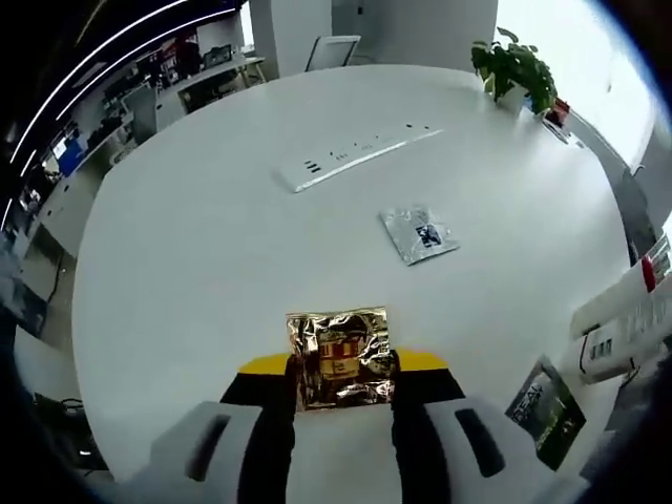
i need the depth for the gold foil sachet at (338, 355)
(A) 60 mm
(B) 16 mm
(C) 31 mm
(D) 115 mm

(D)

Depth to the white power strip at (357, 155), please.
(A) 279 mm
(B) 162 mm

(A)

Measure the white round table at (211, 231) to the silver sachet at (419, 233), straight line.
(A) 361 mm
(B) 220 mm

(B)

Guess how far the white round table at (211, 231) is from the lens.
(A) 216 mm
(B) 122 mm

(A)

